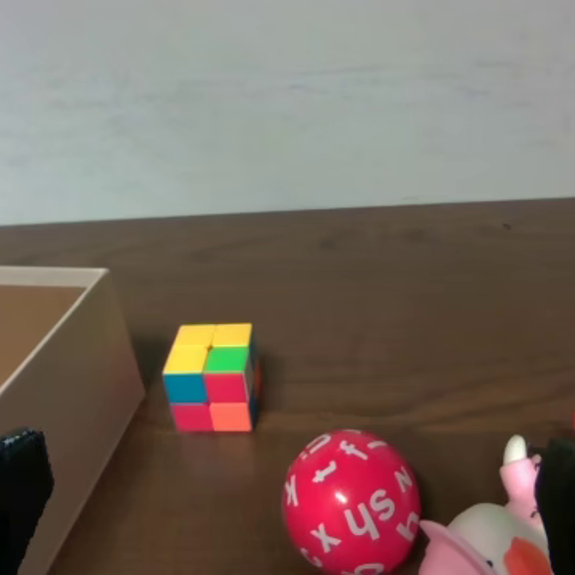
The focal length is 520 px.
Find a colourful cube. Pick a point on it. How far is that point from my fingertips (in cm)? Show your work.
Where the fingertips would meet: at (284, 475), depth ~ 9.5 cm
Colourful cube: at (211, 372), depth ~ 30.5 cm
Ahead = object depth - fingertip depth = 30.5 - 9.5 = 21.0 cm
Right of the fingertips ~ -4.3 cm
Down from the fingertips ~ 1.7 cm
Straight-line distance = sqrt(ahead**2 + right**2 + down**2) = sqrt(21.0**2 + (-4.3)**2 + 1.7**2) = 21.5 cm
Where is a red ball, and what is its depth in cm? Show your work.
Location: (352, 510)
Edges: (283, 501), (419, 501)
Apparent size = 419 - 283 = 136 px
True size ~ 5.9 cm
Distance = focal length * true size / apparent size = 520 * 5.9 / 136 = 22.6 cm
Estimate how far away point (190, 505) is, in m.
0.286
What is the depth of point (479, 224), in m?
0.550
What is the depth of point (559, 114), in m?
0.544
